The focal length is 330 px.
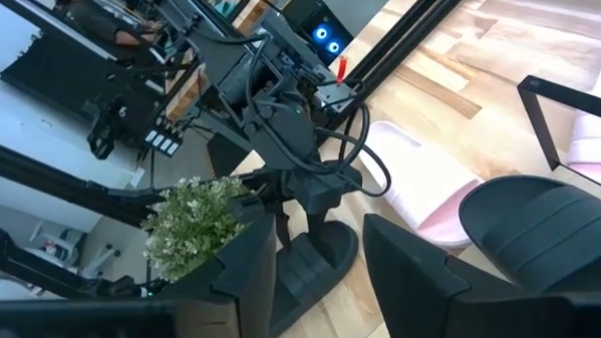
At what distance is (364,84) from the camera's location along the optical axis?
2.044ft

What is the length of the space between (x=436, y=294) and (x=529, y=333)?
0.02 m

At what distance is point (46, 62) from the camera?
3.88 meters

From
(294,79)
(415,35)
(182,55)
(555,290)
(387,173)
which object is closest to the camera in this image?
(555,290)

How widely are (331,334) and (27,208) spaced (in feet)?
14.54

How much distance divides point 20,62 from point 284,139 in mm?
4965

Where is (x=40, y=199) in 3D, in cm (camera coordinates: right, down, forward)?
(-292.0, 33.8, 358.2)

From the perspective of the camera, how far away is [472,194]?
328 mm

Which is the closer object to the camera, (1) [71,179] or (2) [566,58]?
(2) [566,58]

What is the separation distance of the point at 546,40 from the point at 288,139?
15.08 inches

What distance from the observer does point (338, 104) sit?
62.1 centimetres

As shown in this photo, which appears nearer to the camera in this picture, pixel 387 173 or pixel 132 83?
pixel 387 173

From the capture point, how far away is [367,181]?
0.53 m

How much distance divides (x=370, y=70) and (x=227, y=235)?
0.41 meters

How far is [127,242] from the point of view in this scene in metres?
3.44

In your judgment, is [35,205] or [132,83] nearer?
[132,83]

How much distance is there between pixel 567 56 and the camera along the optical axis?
0.40m

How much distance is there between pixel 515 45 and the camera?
0.46m

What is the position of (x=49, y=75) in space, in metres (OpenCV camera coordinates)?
(-3.092, -1.151, 3.939)

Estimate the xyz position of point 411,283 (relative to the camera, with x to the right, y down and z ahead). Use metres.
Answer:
(0.025, 0.026, 0.074)

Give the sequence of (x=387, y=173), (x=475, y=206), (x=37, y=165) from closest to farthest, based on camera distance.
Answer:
1. (x=475, y=206)
2. (x=387, y=173)
3. (x=37, y=165)

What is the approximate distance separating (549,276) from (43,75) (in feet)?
16.79

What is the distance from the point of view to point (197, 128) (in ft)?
5.54
